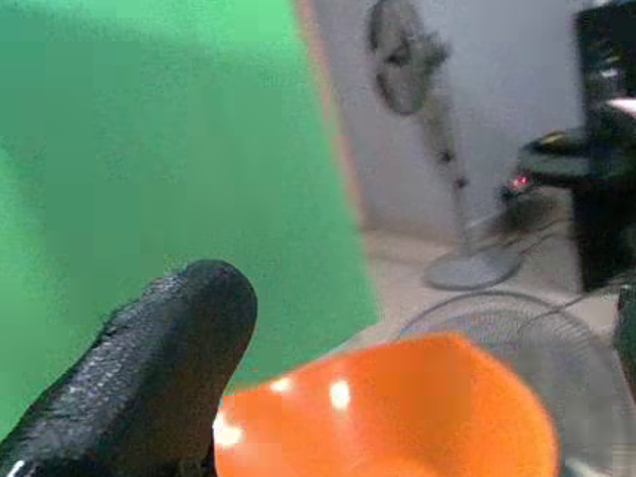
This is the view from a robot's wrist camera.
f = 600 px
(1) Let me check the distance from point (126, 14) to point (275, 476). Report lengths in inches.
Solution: about 12.3 inches
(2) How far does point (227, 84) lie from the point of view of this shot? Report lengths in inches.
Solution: about 17.6 inches
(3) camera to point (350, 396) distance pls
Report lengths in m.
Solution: about 0.395 metres
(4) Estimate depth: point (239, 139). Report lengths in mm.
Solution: about 456 millimetres
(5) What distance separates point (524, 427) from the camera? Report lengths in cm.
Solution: about 30.2 centimetres
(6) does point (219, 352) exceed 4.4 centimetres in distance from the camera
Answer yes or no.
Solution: yes
